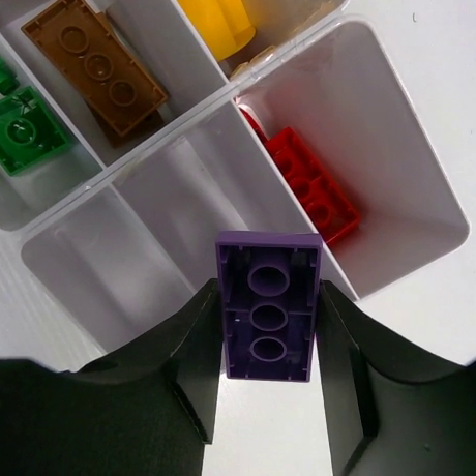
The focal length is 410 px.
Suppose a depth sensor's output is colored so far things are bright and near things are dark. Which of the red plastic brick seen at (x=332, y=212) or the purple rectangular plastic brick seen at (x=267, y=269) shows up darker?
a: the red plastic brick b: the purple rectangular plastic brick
b: the purple rectangular plastic brick

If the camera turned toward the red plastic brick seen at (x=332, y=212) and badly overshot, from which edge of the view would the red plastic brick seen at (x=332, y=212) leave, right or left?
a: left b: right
a: left

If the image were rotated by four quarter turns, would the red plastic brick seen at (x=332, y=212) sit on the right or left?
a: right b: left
a: right

